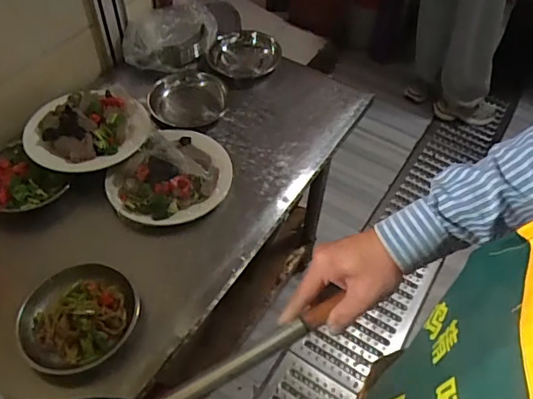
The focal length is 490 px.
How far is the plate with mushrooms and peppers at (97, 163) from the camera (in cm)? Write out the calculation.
Edge pixels: (23, 129), (148, 136)
True size ≈ 25.1 cm
Size in the image = sqrt((148 - 23)^2 + (136 - 129)^2) = 125 px
Depth = focal length * true size / size in the image = 490 * 25.1 / 125 = 98.4 cm
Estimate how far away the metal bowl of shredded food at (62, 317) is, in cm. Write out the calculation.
Edge pixels: (15, 318), (138, 318)
True size ≈ 19.6 cm
Size in the image = 138 - 15 = 123 px
Depth = focal length * true size / size in the image = 490 * 19.6 / 123 = 78.1 cm
